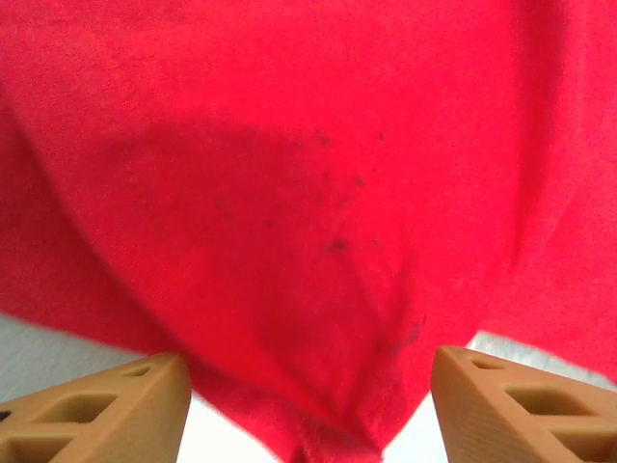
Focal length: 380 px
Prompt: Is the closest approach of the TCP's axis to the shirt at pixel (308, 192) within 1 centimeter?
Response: No

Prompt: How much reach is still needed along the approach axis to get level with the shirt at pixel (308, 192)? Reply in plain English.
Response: 4.3 centimeters ahead.

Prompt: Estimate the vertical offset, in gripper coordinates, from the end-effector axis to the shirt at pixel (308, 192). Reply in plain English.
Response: You'd move 3.0 centimeters up.

